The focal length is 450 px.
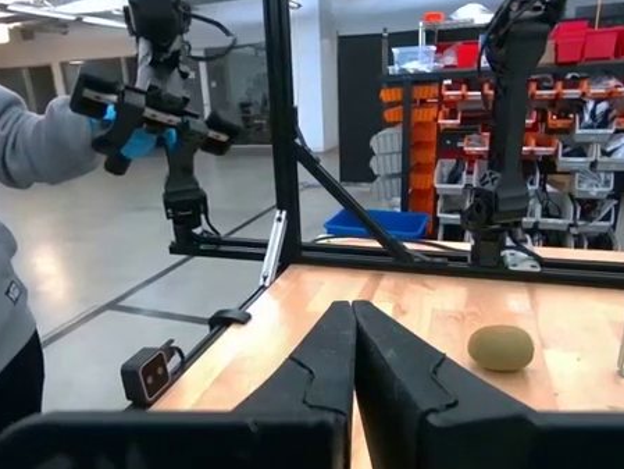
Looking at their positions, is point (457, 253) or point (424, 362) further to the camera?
point (457, 253)

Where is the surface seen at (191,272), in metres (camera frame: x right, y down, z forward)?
(-0.844, 0.262, 3.113)

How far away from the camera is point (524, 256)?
0.79 m

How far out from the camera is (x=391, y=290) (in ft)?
2.44

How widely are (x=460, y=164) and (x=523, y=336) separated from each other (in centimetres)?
205.9

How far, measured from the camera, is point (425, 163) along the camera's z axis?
2683 millimetres

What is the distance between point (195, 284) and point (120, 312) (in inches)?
19.63

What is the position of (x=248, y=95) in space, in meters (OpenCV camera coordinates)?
(-0.714, -1.554, 5.014)

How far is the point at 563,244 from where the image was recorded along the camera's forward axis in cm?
223.4

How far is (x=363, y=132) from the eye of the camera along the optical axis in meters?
4.96

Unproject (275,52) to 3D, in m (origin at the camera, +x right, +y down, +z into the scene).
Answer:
(-0.061, -0.311, 0.765)

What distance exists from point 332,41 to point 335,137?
1081 mm

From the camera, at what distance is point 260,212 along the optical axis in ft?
13.29

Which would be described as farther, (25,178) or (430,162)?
(430,162)

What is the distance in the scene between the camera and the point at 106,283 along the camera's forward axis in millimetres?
2976

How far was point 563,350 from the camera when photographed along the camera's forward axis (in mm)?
556

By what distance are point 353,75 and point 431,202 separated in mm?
2665

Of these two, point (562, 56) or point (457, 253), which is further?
point (562, 56)

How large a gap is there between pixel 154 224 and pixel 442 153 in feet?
9.32

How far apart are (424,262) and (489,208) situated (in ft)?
0.48

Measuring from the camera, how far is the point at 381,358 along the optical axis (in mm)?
76

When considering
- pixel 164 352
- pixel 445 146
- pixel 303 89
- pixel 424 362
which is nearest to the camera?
pixel 424 362

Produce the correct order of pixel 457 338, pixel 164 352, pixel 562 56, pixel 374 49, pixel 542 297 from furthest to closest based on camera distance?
pixel 374 49
pixel 562 56
pixel 542 297
pixel 457 338
pixel 164 352
